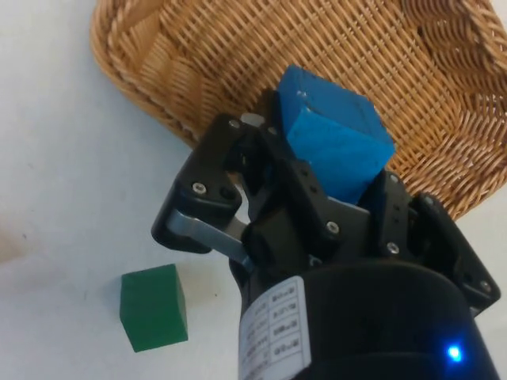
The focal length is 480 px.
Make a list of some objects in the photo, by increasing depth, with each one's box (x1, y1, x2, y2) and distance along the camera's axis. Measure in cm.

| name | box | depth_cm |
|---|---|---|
| wicker basket | [91, 0, 507, 218] | 36.3 |
| green cube | [120, 264, 188, 352] | 40.7 |

